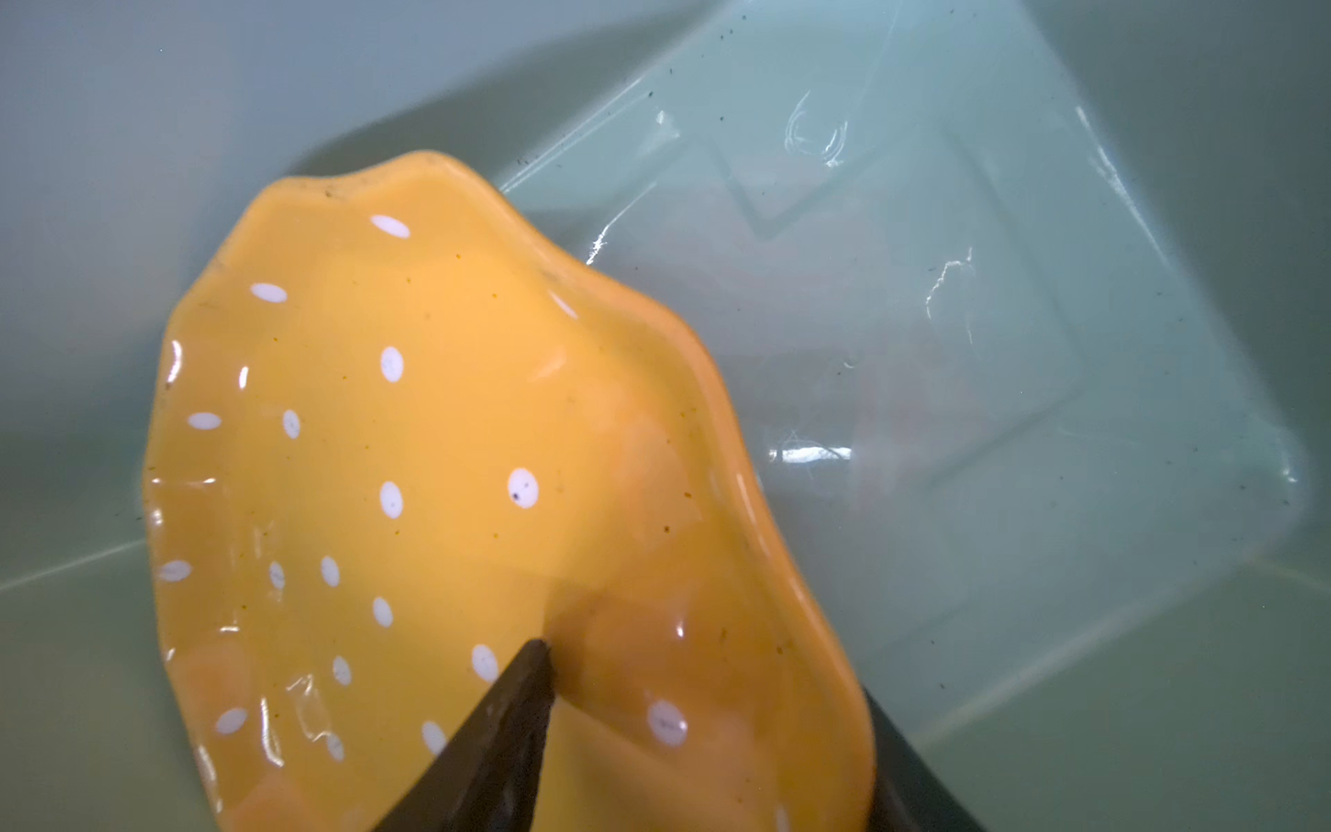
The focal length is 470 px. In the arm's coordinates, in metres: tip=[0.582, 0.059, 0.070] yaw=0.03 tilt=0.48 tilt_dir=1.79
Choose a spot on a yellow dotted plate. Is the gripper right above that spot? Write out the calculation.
Yellow dotted plate: pixel (446, 446)
Going straight down, the gripper lands at: (666, 663)
Error right in the image ≈ -0.050 m
Error up in the image ≈ 0.041 m
Image right, in the arm's axes = (cos(yaw), sin(yaw)) = (cos(0.03), sin(0.03)) = (1.000, 0.030)
Image up, in the arm's axes = (-sin(yaw), cos(yaw)) = (-0.030, 1.000)
Move = error right * image right + error up * image up = -0.050 * (1.000, 0.030) + 0.041 * (-0.030, 1.000) = (-0.051, 0.040) m
Target = tip + move = (0.582, 0.059) + (-0.051, 0.040) = (0.531, 0.099) m
Distance to move = sqrt((-0.051)^2 + 0.040^2) = 0.065 m
Lined up (within 0.02 m)? 0.065 >= 0.02, so no
